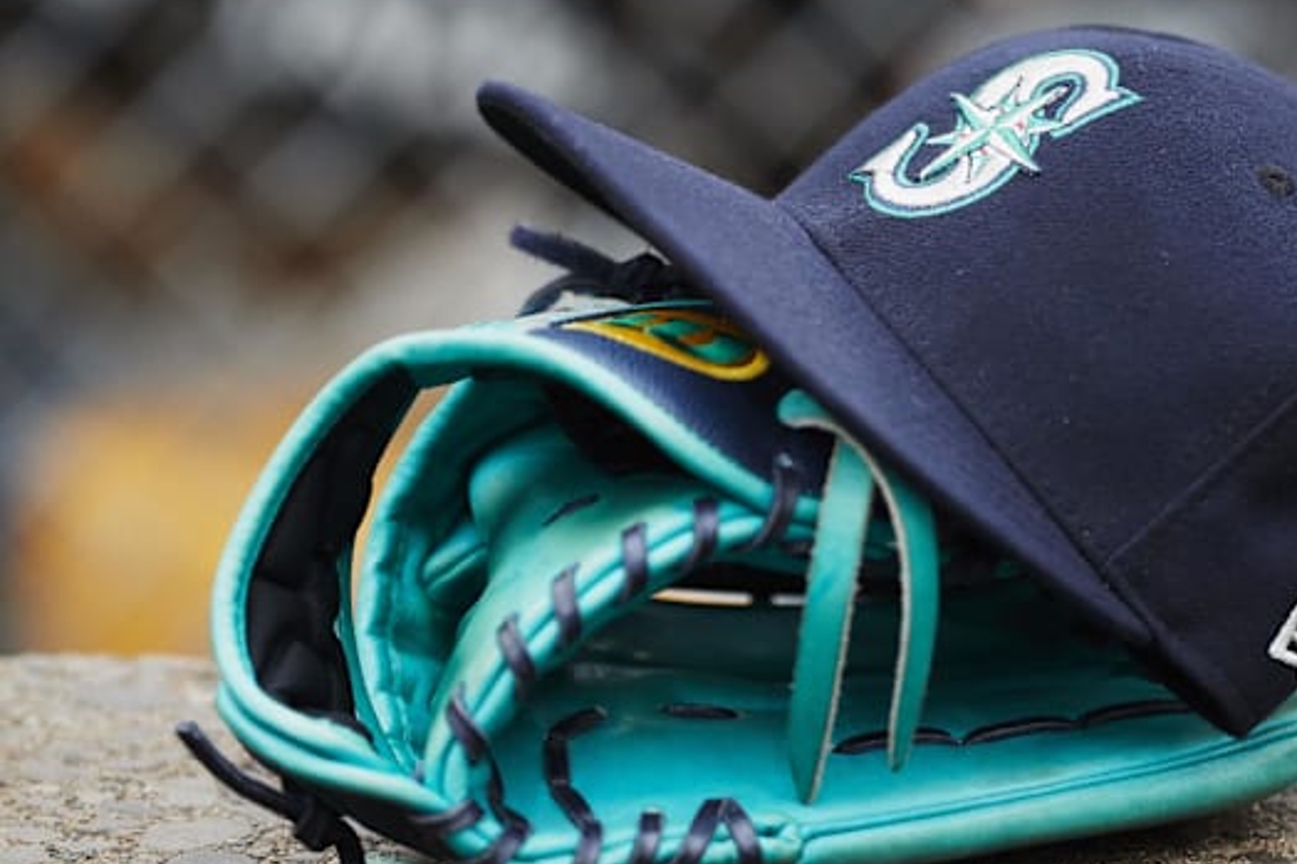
the baseball cap brim length:
17.6 cm
the baseball cap brim z distance from camera:
77.9 cm
